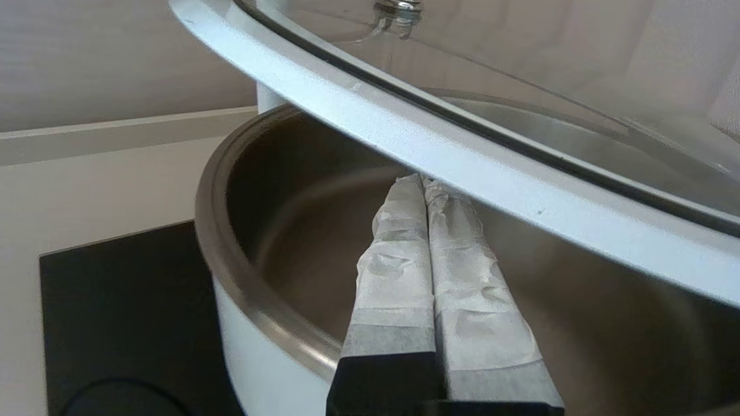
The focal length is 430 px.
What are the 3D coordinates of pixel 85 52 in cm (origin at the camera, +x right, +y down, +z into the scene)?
(-30.8, -16.8, 47.2)

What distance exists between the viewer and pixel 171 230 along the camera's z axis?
0.36 meters

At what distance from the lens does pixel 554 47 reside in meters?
0.44

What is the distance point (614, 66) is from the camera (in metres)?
0.39

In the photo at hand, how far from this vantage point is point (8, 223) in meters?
0.36

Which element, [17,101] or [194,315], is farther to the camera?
[17,101]

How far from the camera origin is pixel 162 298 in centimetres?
30.0

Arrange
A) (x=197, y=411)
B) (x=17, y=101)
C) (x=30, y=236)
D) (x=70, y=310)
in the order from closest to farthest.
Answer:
(x=197, y=411) < (x=70, y=310) < (x=30, y=236) < (x=17, y=101)

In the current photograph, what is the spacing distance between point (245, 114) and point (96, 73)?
163 millimetres

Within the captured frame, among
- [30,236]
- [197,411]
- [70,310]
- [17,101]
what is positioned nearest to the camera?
[197,411]

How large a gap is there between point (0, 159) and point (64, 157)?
50 millimetres

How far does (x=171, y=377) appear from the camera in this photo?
0.25 meters

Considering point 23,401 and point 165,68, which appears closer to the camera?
point 23,401

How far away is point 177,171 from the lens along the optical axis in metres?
0.45

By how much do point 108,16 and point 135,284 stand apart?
0.33 meters

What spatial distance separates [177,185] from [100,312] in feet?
0.54

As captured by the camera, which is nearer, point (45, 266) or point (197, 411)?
point (197, 411)

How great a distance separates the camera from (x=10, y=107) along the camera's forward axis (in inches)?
18.21

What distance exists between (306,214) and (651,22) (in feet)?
1.10

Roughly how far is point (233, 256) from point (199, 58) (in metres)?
0.45

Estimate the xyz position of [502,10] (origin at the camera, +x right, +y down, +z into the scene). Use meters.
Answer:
(0.155, -0.230, 0.487)

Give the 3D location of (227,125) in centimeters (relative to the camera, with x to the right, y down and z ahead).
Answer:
(-17.4, -10.1, 53.0)

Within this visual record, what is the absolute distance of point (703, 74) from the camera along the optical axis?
0.32 m
